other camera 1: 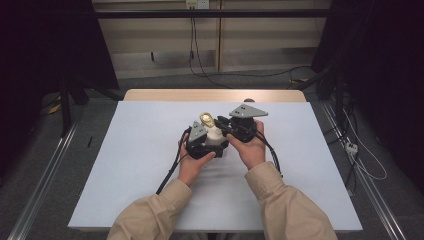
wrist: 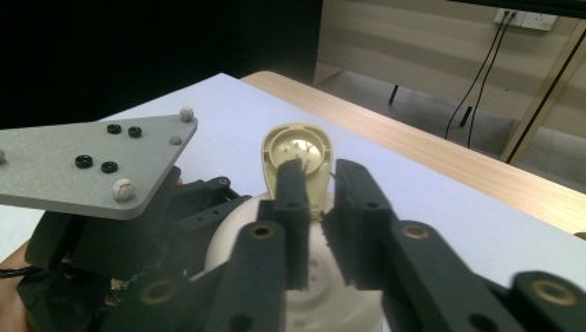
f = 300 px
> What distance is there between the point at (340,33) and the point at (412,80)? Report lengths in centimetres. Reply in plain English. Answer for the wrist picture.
I get 43 centimetres.
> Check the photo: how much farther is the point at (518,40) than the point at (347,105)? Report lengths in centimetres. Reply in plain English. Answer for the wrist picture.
It's 59 centimetres farther away.
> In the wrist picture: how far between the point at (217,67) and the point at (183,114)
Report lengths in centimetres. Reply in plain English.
Around 87 centimetres, point to point.
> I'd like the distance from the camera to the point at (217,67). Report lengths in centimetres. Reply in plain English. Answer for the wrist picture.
Approximately 92 centimetres.
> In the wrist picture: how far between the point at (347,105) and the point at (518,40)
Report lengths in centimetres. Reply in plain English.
Best guess: 100 centimetres.
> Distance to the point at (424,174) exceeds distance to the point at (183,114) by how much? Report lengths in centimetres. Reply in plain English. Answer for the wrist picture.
Roughly 20 centimetres farther from the camera.
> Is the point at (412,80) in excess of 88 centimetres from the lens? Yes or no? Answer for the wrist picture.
yes
